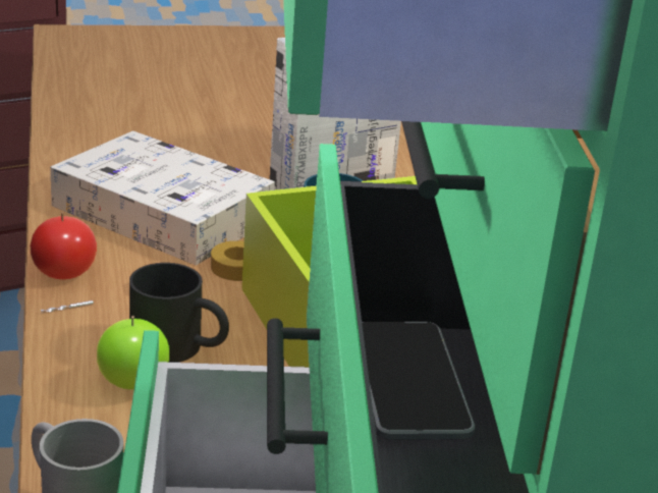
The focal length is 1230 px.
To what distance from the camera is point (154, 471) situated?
2.874ft

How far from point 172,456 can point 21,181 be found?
59.84 inches

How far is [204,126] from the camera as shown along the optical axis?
1.780 metres

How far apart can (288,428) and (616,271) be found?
1.888 ft

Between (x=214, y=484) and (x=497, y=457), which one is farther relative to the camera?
(x=214, y=484)

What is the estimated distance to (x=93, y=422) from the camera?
1020mm

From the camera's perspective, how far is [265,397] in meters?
1.009

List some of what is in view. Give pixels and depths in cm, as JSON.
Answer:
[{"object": "mug", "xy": [176, 310], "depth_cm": 121.3}, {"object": "box", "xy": [157, 195], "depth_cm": 145.2}, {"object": "phone", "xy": [414, 383], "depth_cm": 89.9}]

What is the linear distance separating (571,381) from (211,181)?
102.1cm

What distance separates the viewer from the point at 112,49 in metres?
2.038

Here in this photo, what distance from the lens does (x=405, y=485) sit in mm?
809

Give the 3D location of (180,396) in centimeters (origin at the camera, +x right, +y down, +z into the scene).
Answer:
(-12.1, 12.3, 100.5)

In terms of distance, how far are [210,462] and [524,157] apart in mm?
562

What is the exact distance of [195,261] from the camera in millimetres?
1418

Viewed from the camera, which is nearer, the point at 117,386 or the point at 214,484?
the point at 214,484

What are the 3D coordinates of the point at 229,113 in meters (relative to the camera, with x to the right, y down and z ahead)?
(-0.148, -0.198, 1.831)

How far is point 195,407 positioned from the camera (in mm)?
1011

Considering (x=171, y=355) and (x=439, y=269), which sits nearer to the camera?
(x=439, y=269)
